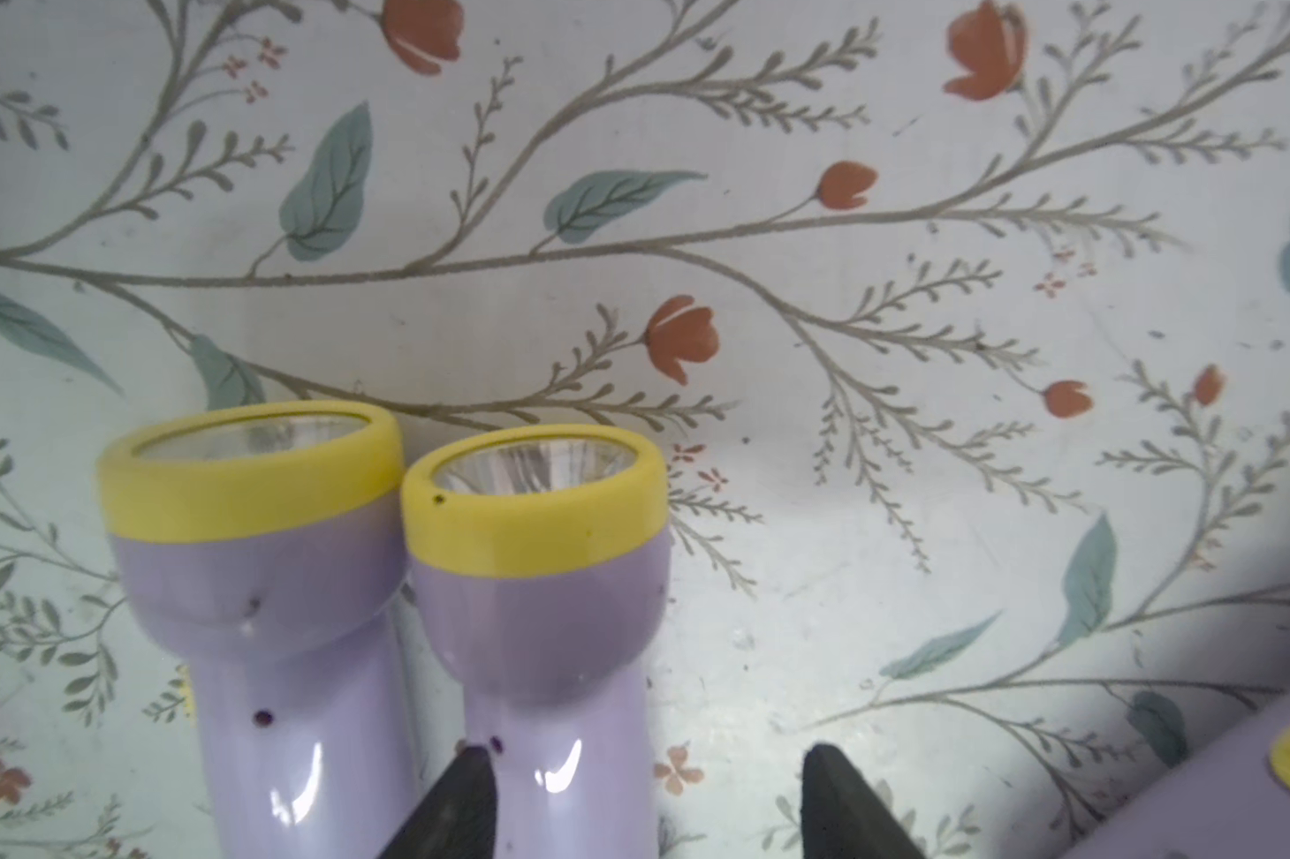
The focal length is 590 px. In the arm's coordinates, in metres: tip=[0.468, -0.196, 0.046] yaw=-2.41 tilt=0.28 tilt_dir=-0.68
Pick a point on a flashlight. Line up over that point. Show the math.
Flashlight: at (248, 499)
Going straight down, the gripper lands at: (668, 645)
Offset right in the picture ≈ -0.060 m
Offset up in the picture ≈ 0.043 m
Picture right, in the arm's axes = (cos(yaw), sin(yaw)) = (cos(-2.41), sin(-2.41)) = (-0.744, -0.668)
Picture up, in the arm's axes = (-sin(yaw), cos(yaw)) = (0.668, -0.744)
Move = offset right × picture right + offset up × picture up = -0.060 × (-0.744, -0.668) + 0.043 × (0.668, -0.744) = (0.073, 0.008) m
New position = tip + move = (0.468, -0.196) + (0.073, 0.008) = (0.541, -0.188) m
Distance to move = √(0.073² + 0.008²) = 0.073 m
Lined up to begin with (within 0.02 m)? 0.073 ≥ 0.02, so no
